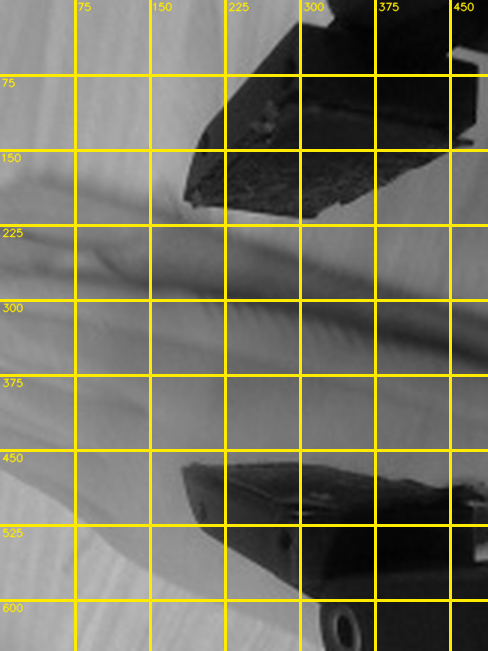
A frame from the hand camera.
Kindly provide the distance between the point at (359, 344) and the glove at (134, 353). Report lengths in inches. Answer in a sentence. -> I'd say 2.6 inches.
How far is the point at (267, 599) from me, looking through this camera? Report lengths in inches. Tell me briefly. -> 7.3 inches from the camera.
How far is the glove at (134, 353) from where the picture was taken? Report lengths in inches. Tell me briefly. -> 7.3 inches, roughly.
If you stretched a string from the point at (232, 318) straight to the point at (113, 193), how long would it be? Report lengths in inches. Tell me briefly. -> Close to 2.3 inches.
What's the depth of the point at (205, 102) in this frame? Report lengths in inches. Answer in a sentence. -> Its depth is about 7.2 inches.
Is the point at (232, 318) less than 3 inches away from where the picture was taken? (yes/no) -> No.
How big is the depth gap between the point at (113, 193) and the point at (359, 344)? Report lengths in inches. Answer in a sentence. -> I'd say 1.4 inches.
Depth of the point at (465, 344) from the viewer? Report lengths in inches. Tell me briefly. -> Depth: 6.3 inches.
